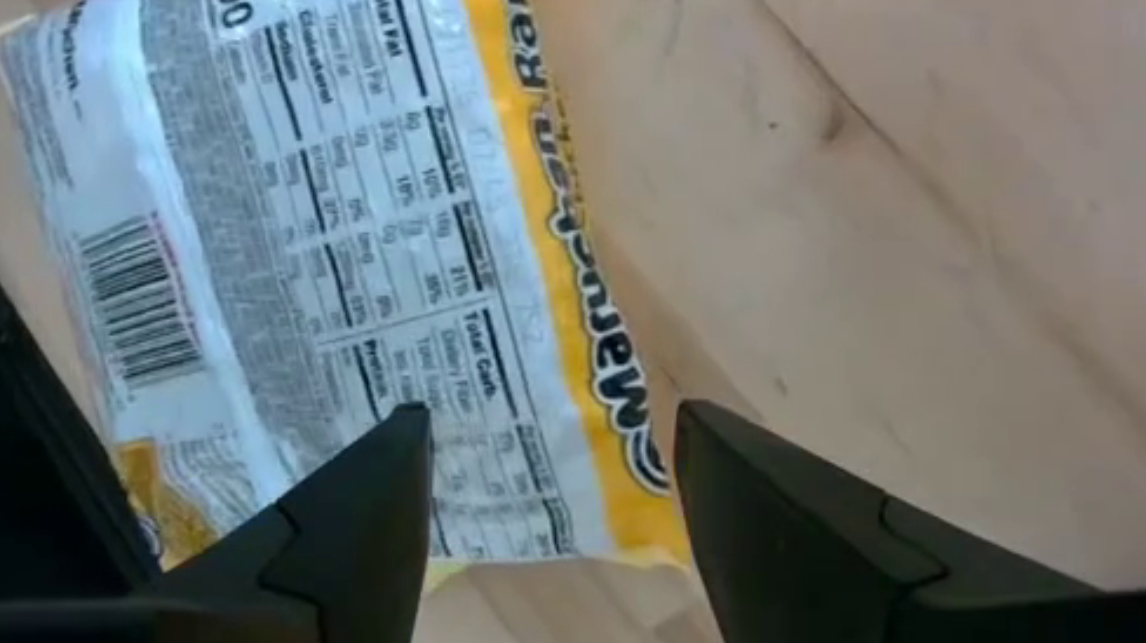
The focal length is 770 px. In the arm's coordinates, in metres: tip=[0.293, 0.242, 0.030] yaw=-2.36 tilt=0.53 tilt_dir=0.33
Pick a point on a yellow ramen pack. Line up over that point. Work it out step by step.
Yellow ramen pack: at (292, 123)
Going straight down, the gripper lands at: (606, 419)
Error right in the image ~ -0.048 m
Error up in the image ~ 0.046 m
Image right, in the arm's axes = (cos(yaw), sin(yaw)) = (cos(-2.36), sin(-2.36)) = (-0.710, -0.704)
Image up, in the arm's axes = (-sin(yaw), cos(yaw)) = (0.704, -0.710)
Move = error right * image right + error up * image up = -0.048 * (-0.710, -0.704) + 0.046 * (0.704, -0.710) = (0.066, 0.001) m
New position = tip + move = (0.293, 0.242) + (0.066, 0.001) = (0.359, 0.243) m
Distance to move = sqrt(0.066**2 + 0.001**2) = 0.066 m
Lined up before moving (within 0.02 m)? 0.066 >= 0.02, so no
